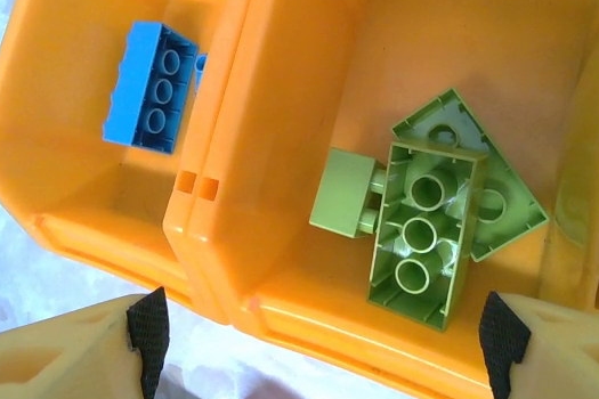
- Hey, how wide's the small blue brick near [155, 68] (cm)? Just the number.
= 4
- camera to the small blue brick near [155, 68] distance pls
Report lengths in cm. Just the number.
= 23
